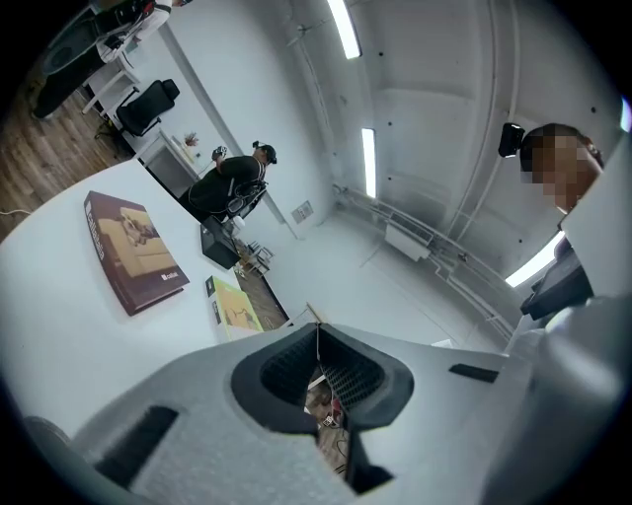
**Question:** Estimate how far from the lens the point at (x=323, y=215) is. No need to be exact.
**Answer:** Roughly 4.17 m.

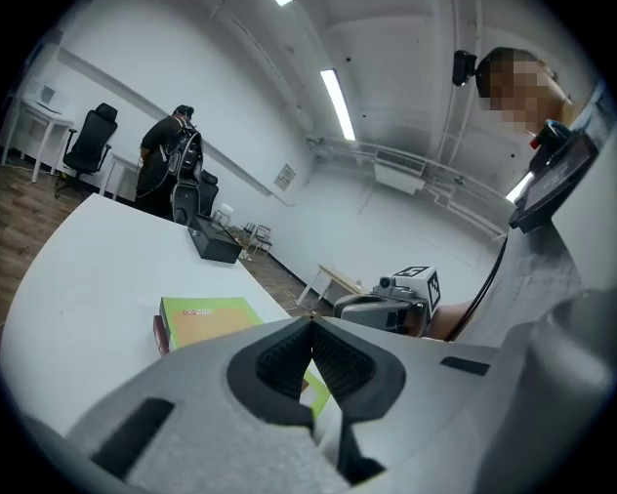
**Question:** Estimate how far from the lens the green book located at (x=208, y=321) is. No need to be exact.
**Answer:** Roughly 0.18 m.

